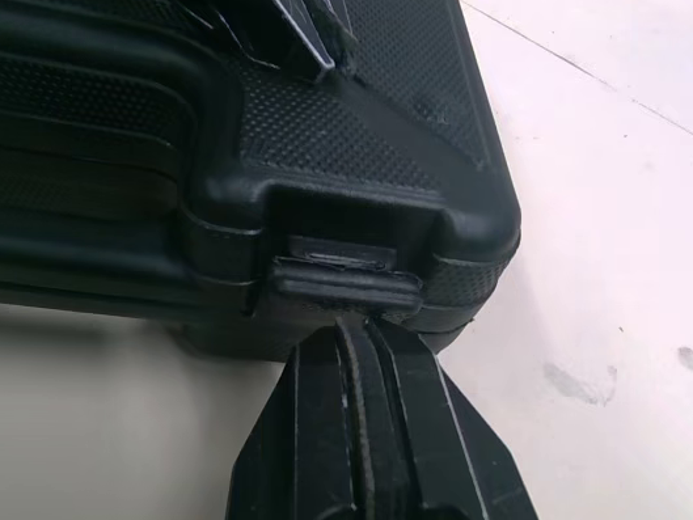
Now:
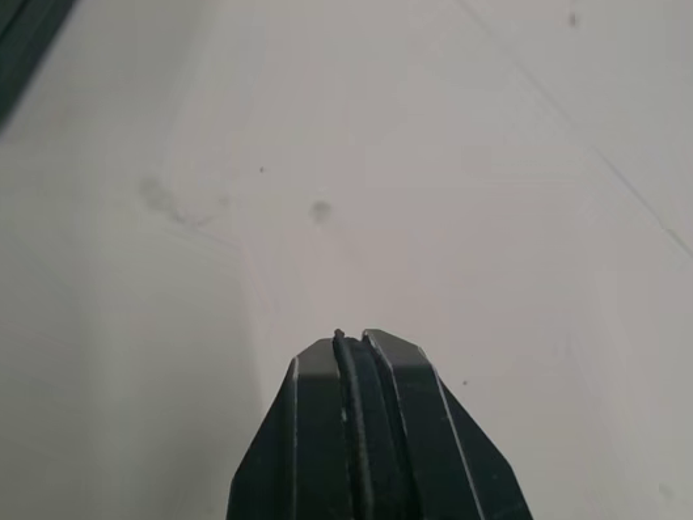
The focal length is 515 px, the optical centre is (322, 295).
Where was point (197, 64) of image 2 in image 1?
hidden
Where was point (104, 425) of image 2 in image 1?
out of view
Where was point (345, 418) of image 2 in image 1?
on the gripper
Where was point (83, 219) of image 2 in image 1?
[519, 422]
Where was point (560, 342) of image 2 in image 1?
out of view
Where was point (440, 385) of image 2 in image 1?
on the gripper
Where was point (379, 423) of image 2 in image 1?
on the gripper
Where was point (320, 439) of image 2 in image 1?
on the gripper
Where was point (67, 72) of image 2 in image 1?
hidden
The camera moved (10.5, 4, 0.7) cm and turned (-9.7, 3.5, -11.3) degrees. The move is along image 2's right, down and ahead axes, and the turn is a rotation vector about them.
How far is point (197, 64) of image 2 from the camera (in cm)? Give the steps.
Match in image 1: hidden, so can't triangulate
Estimated depth ≈ 17.3 cm
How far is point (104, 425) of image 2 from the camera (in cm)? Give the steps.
Match in image 1: out of view, so can't triangulate
Estimated depth ≈ 11.6 cm
